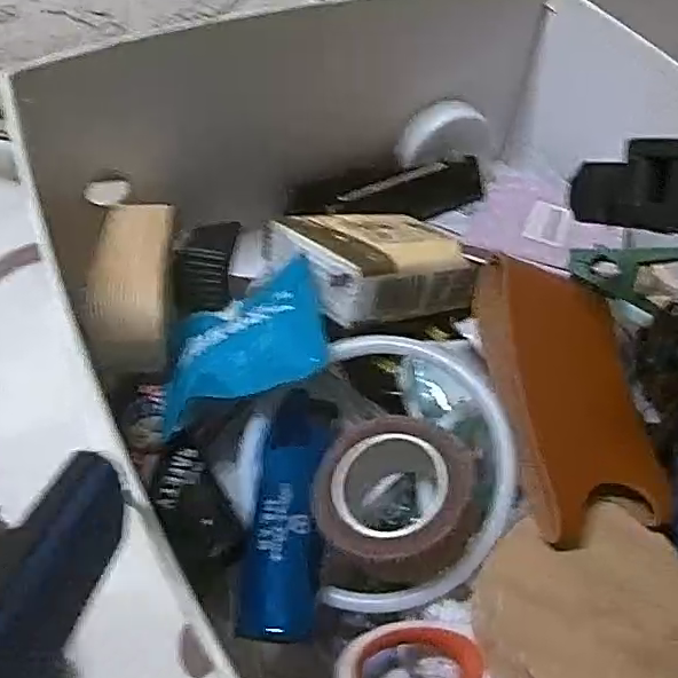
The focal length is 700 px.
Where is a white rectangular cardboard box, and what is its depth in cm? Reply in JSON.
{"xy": [223, 113], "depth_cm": 28.1}
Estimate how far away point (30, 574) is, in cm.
7.5
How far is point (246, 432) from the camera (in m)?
0.20
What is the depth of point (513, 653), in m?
0.15
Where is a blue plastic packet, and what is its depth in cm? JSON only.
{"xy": [262, 341], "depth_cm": 21.0}
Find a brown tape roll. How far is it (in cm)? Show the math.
Location: (395, 486)
Edges: (328, 452), (469, 541)
Size in pixels = √((469 - 328)² + (541 - 452)²) = 167 px
True size ≈ 4.3 cm
Distance = focal length · true size / size in pixels = 700 · 4.3 / 167 = 18.0 cm
